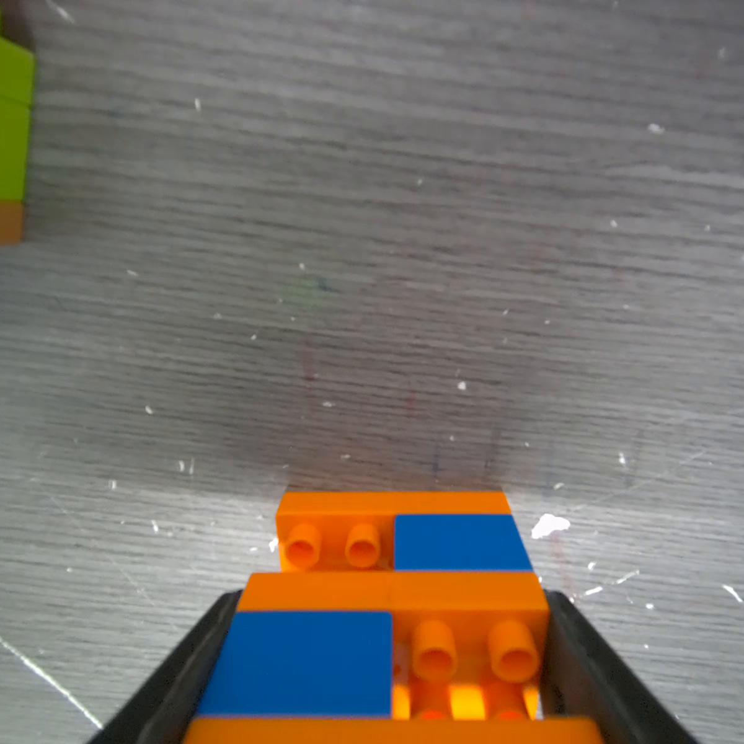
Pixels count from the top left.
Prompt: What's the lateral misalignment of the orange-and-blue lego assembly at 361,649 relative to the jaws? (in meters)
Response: Should be 0.008 m left.

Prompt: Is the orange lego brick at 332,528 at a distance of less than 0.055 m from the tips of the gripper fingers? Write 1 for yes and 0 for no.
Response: 1

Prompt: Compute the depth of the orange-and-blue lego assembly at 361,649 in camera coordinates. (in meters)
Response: 0.075 m, roughly.

